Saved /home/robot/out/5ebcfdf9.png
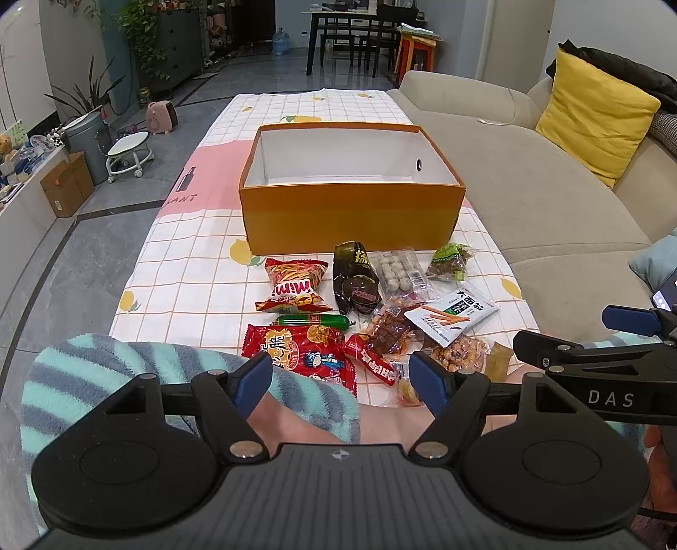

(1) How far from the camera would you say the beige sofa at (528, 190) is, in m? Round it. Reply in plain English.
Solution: The beige sofa at (528, 190) sits about 0.62 meters away.
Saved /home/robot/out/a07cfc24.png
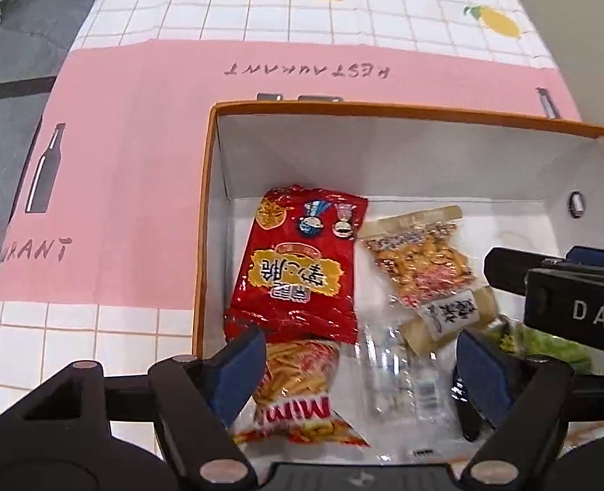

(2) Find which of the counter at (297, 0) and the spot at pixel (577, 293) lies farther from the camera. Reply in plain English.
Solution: My answer is the counter at (297, 0).
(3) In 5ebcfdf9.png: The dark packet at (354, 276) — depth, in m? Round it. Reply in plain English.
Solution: Roughly 0.38 meters from the viewpoint.
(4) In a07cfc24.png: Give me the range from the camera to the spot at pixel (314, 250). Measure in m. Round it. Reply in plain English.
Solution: The camera is 0.33 meters from the spot at pixel (314, 250).
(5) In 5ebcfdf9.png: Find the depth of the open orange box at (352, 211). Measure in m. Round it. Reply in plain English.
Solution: About 0.40 meters.
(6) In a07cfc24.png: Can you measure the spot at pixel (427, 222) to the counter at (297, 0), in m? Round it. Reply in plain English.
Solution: Close to 0.33 meters.
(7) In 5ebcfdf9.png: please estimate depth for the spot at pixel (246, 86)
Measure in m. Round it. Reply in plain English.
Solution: The spot at pixel (246, 86) sits about 2.50 meters away.
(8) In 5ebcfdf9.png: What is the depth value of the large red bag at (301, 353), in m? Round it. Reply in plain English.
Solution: Close to 0.32 meters.
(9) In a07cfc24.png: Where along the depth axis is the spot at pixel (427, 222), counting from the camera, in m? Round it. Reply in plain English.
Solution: I'd estimate 0.35 meters.
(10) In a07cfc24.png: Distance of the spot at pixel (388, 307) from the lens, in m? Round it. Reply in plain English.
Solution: It's 0.33 meters away.
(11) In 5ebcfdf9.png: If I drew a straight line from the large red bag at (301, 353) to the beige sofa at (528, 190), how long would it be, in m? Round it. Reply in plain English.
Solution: Approximately 0.63 meters.
